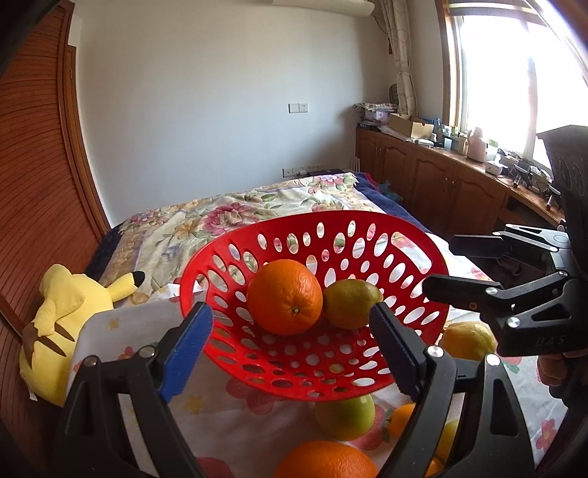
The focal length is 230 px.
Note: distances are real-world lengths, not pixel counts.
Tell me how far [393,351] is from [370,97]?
233.2 cm

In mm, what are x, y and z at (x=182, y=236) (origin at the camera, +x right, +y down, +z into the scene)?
(-480, -34, 915)

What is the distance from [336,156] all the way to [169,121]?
155.0cm

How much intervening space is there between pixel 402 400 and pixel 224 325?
191mm

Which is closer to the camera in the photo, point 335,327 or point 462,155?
point 335,327

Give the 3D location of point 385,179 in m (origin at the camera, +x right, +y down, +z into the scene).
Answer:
(0.801, -0.546, 1.757)

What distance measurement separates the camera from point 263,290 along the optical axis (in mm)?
201

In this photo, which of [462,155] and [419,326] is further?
[462,155]

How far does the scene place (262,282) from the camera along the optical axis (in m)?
0.207

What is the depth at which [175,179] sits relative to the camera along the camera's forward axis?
5.637 ft

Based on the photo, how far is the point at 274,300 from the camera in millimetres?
193

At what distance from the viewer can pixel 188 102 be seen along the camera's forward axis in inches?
54.68

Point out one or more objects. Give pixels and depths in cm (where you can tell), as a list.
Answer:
- green fruit (345,417): 12.7 cm
- greenish pear (351,303): 21.5 cm
- yellow plush toy (62,320)
- red perforated basket (415,239): 21.9 cm
- large orange (327,459)

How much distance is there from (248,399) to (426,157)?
1.600 meters

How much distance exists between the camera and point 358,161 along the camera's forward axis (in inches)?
80.49

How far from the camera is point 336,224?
0.949 feet

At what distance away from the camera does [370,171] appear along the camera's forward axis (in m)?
1.936

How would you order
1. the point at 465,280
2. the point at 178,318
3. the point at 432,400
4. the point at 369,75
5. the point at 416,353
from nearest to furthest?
the point at 432,400, the point at 416,353, the point at 465,280, the point at 178,318, the point at 369,75
